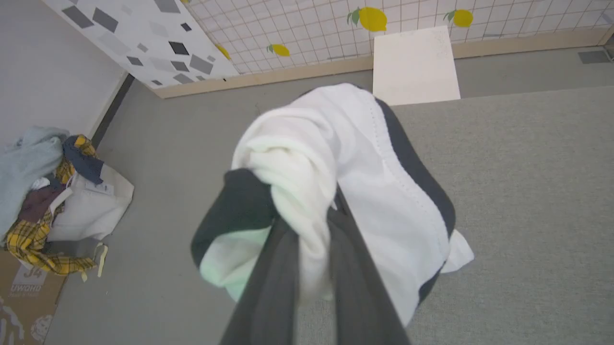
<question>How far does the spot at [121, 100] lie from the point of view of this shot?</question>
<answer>It's 58.8 inches away.</answer>
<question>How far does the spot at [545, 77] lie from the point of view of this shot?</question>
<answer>It's 27.3 inches away.</answer>
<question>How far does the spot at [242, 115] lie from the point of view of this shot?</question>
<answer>It's 41.5 inches away.</answer>
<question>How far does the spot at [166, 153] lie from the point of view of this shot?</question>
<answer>It's 44.6 inches away.</answer>
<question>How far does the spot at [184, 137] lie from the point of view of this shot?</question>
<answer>It's 44.5 inches away.</answer>
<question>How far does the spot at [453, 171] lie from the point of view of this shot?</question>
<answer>It's 12.2 inches away.</answer>
